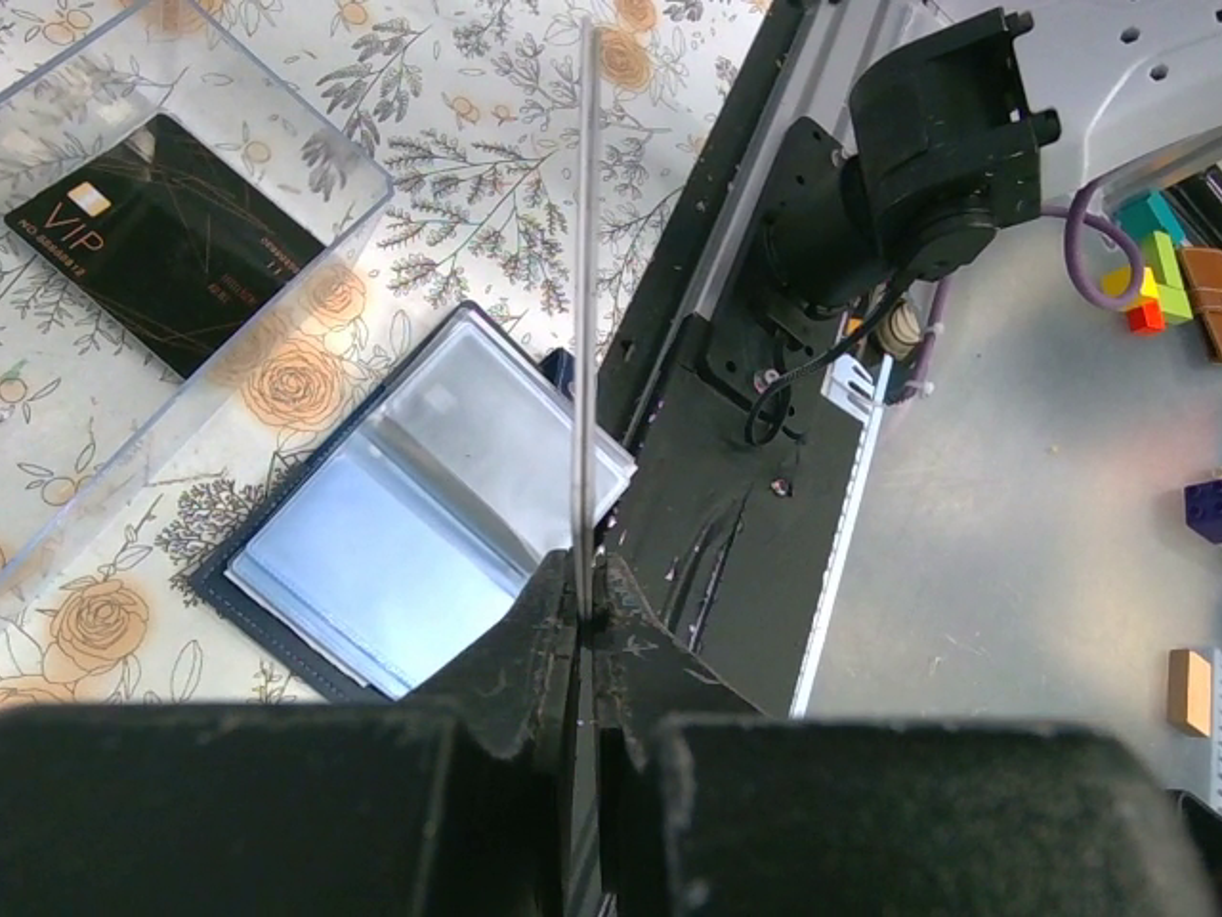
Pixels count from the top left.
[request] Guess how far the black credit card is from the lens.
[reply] 29.5cm
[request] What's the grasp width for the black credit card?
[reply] 7.7cm
